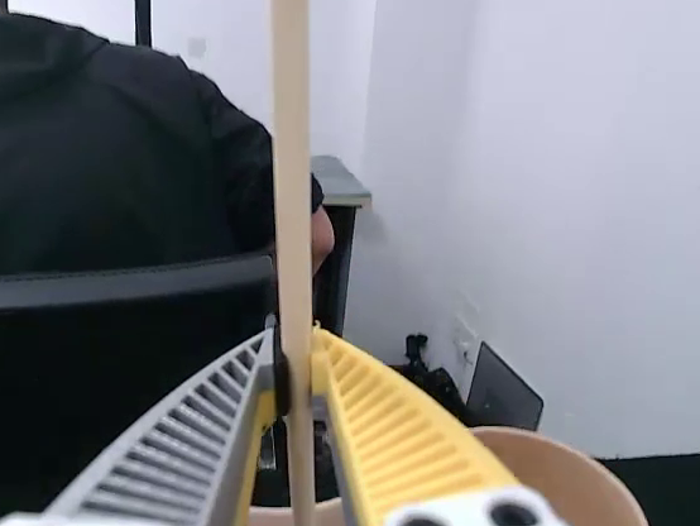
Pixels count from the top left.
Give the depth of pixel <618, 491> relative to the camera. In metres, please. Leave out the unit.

0.209

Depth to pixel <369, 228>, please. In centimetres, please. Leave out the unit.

167.1

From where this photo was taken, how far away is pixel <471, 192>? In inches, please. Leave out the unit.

57.7

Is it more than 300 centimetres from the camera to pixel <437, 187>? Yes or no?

no

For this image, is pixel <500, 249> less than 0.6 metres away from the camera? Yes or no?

no

